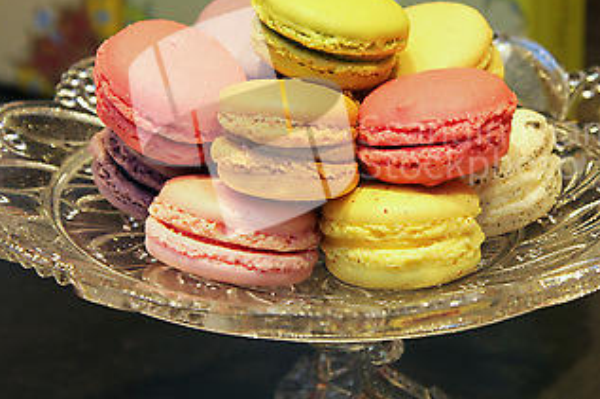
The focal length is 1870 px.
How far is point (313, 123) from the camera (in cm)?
49.9
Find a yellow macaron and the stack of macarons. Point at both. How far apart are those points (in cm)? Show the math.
Yellow macaron: at (328, 27), depth ≈ 50.7 cm
Stack of macarons: at (315, 137), depth ≈ 49.9 cm
Difference across the image ≈ 3.0 cm
Depth difference = 50.7 - 49.9 = 0.8 cm
Total distance = √(difference across the image² + depth difference²) = √(3.0² + 0.8²) = 3.1 cm
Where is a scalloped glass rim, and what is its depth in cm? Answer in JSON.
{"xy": [511, 280], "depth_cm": 51.0}
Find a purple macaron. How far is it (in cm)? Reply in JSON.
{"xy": [127, 174], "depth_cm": 54.2}
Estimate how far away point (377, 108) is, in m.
0.511
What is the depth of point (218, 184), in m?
0.513
